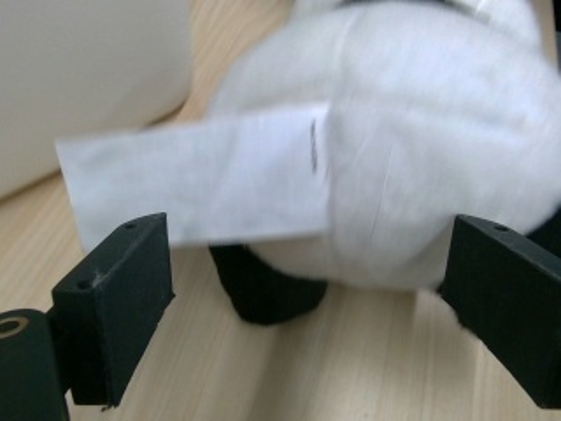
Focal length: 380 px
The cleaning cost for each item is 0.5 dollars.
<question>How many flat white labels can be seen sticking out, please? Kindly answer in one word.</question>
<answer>One</answer>
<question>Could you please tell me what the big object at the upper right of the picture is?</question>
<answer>A white and black plush toy</answer>
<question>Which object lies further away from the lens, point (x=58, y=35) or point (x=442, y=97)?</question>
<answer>point (x=58, y=35)</answer>
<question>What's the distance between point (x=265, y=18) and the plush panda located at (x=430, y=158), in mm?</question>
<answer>261 mm</answer>
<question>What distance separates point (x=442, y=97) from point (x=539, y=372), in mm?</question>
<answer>81 mm</answer>
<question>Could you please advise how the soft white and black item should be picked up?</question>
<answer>Please squeeze it gently around its body so the fabric isn't damaged.</answer>
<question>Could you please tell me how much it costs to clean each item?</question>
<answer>Cleaning each item costs 0.5 dollars.</answer>
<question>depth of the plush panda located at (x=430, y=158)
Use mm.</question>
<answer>119 mm</answer>
